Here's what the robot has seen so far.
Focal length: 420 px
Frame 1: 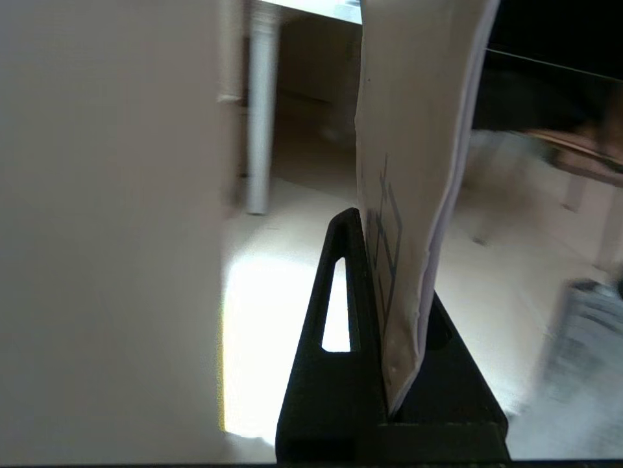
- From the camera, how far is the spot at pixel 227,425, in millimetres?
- approx. 935 mm
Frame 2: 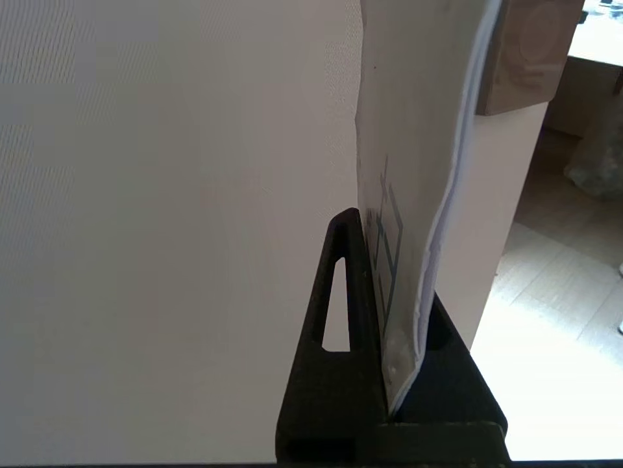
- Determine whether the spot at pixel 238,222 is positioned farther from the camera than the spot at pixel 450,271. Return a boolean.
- false
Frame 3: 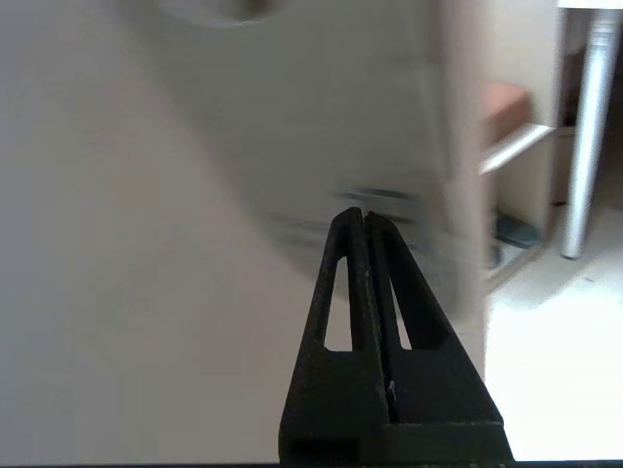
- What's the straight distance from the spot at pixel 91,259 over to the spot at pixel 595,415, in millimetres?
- approx. 1079 mm
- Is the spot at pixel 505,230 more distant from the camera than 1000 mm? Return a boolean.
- true
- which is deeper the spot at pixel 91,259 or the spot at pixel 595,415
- the spot at pixel 595,415
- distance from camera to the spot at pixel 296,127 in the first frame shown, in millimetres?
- approx. 2089 mm
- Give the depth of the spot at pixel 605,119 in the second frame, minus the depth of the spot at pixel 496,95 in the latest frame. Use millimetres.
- 583 mm
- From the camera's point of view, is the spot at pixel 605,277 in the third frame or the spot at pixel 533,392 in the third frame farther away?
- the spot at pixel 605,277 in the third frame
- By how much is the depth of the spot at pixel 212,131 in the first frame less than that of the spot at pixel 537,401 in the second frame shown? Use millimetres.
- 592 mm
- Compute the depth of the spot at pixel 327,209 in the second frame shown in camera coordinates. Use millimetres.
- approx. 290 mm
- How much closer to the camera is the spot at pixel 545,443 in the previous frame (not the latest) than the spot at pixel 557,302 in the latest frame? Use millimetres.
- 165 mm
